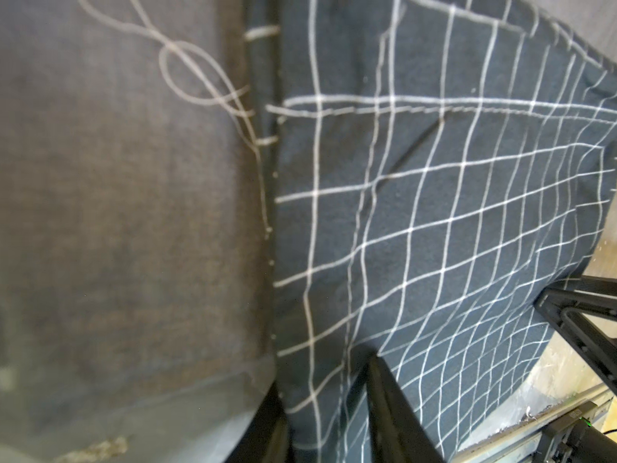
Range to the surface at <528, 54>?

The distance between the lens and the surface at <528, 54> is 71mm.

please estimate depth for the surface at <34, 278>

From the viewpoint of this photo, the surface at <34, 278> is 53mm away.

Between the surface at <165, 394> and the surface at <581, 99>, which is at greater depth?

Comparing how far the surface at <165, 394> and the surface at <581, 99> are from the camera, the farther is the surface at <581, 99>.

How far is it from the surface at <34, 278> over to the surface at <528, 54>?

Measured in 3D, the distance from the surface at <34, 278> to the surface at <528, 54> is 132mm.

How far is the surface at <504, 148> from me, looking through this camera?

In this image, the depth of the surface at <504, 148> is roughly 83mm.

